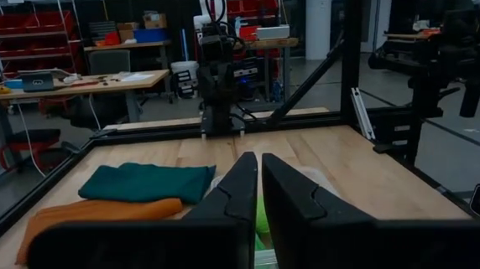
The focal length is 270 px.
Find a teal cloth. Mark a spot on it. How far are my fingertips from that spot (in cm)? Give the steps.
Where the fingertips would meet: pixel (259, 167), depth ≈ 11.0 cm
Teal cloth: pixel (138, 182), depth ≈ 53.2 cm
Ahead = object depth − fingertip depth = 53.2 − 11.0 = 42.2 cm
Right of the fingertips ≈ -19.9 cm
Down from the fingertips ≈ 10.2 cm
Distance = √(ahead² + right² + down²) = √(42.2² + (-19.9)² + 10.2²) = 47.8 cm
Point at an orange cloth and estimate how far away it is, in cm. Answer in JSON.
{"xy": [90, 209], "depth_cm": 46.7}
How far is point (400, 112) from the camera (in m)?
0.775
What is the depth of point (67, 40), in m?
3.833
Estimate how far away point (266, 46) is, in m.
2.397
